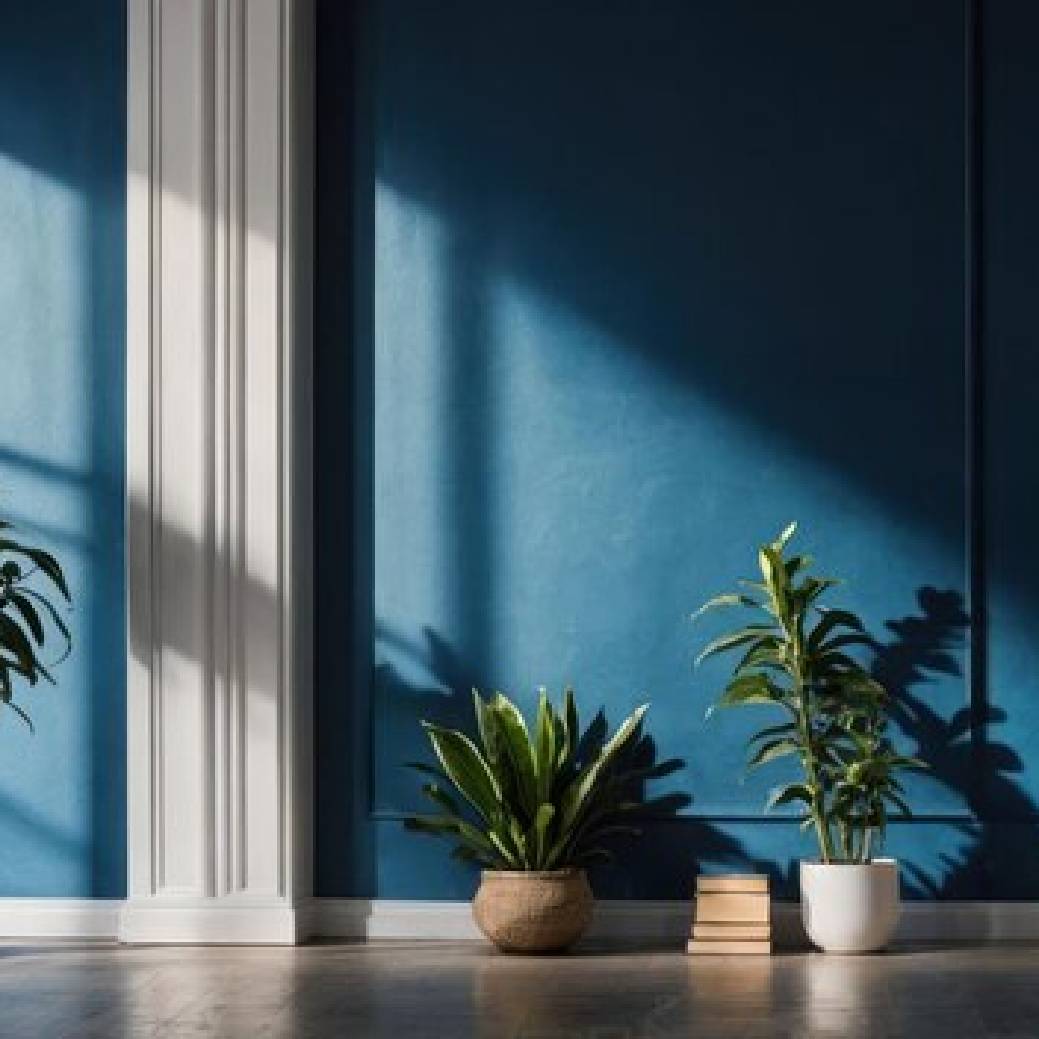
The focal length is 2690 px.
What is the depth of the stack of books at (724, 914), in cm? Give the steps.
Edges: (690, 926), (772, 926)
True span: about 20.7 cm
Span in the image = 772 - 690 = 82 px
Distance from the camera = focal length * true span / span in the image = 2690 * 20.7 / 82 = 679.1 cm
